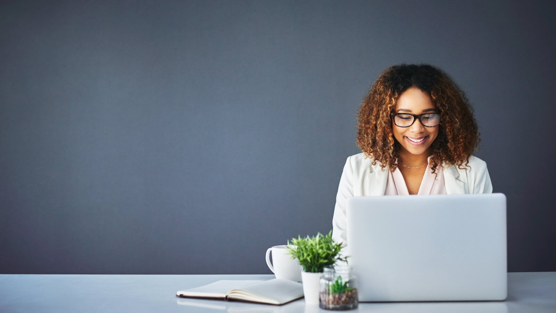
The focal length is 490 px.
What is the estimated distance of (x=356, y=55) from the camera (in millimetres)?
3389

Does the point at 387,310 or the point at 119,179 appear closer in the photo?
the point at 387,310

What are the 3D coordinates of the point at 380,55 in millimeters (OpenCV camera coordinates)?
(710, -700, 3371)

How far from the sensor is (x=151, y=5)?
11.5 ft

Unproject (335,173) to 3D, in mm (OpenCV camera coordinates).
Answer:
(396, 119, 3350)

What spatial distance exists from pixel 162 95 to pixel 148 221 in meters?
0.90

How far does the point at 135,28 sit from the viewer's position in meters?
3.49

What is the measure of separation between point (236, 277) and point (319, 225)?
1.86 meters

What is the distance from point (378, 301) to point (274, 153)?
2.36 m

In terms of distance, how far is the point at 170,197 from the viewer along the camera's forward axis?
3.43 metres

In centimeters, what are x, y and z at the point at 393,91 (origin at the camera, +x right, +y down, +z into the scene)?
(46, -26, 195)

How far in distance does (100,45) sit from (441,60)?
2.40m

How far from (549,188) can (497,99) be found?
26.2 inches

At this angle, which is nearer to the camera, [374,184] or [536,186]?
[374,184]

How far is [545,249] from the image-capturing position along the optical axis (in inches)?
124

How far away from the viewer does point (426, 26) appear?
10.9ft

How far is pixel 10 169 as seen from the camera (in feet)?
11.4

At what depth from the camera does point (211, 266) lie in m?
3.38

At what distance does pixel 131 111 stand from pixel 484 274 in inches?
114

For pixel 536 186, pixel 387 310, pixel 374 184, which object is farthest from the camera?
pixel 536 186

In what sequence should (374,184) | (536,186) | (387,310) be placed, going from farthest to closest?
(536,186) > (374,184) > (387,310)

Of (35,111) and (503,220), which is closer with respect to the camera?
(503,220)

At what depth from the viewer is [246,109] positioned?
3436 millimetres
